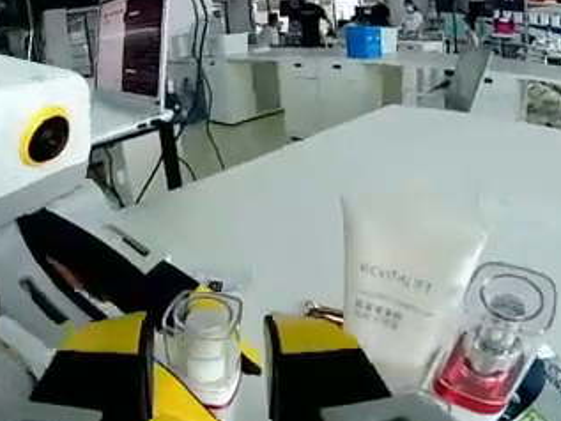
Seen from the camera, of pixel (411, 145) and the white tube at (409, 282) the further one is pixel (411, 145).
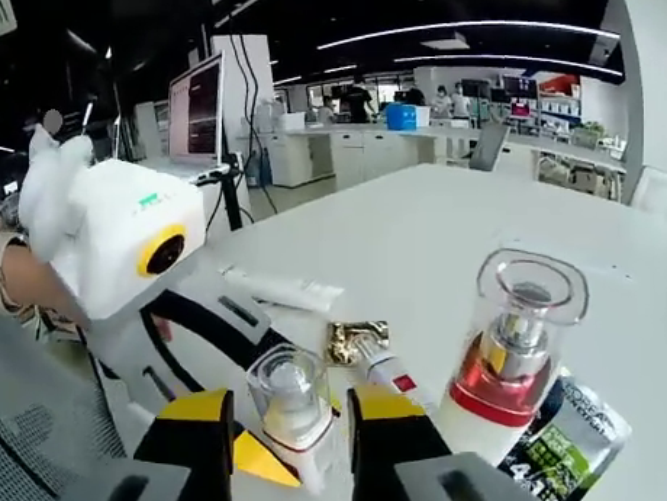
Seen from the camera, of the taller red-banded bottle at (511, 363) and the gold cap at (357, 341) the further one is the gold cap.
